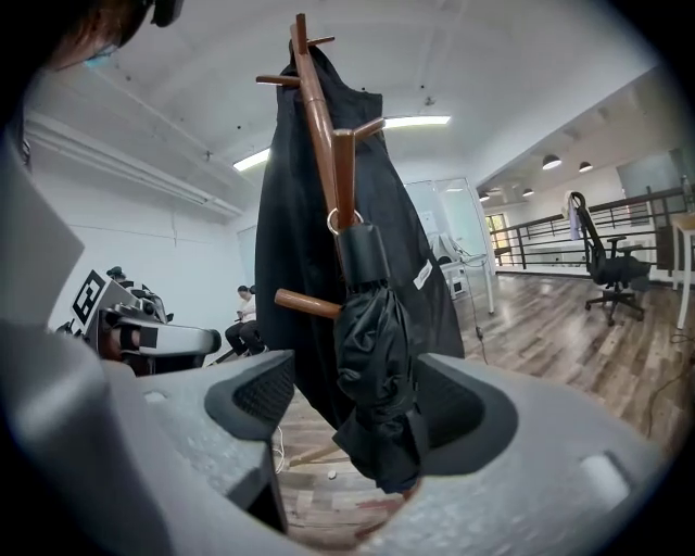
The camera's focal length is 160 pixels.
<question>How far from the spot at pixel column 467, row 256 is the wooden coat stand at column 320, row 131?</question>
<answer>approximately 7.0 feet</answer>
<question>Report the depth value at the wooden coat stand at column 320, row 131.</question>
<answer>approximately 0.6 feet</answer>
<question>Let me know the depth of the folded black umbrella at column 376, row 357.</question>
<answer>approximately 0.4 feet</answer>
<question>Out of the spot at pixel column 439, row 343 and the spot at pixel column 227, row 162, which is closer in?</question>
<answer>the spot at pixel column 439, row 343</answer>
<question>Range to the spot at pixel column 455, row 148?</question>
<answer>approximately 9.7 feet</answer>
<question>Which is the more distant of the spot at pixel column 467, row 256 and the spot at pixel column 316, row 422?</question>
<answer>the spot at pixel column 467, row 256</answer>
